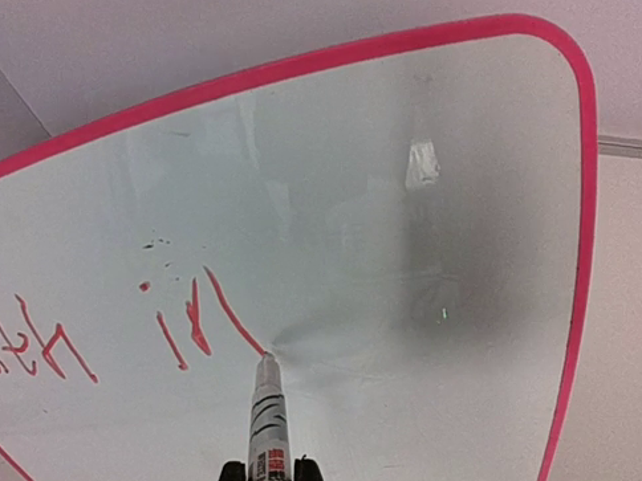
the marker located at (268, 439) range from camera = 10.2 cm
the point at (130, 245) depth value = 15.1 cm
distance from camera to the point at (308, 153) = 13.3 cm
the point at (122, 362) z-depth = 18.1 cm
